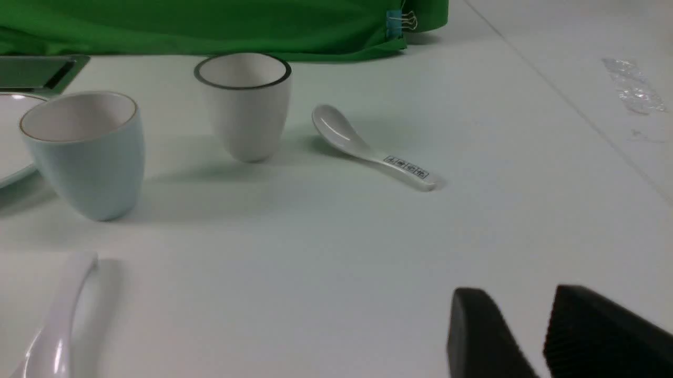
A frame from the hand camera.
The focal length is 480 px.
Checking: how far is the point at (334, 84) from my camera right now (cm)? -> 55.9 cm.
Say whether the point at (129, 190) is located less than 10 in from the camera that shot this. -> No.
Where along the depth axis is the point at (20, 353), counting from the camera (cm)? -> 26.4 cm.
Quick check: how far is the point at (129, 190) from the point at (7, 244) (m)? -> 0.087 m.
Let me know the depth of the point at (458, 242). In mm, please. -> 354 mm.
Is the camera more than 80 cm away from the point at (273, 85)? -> No.
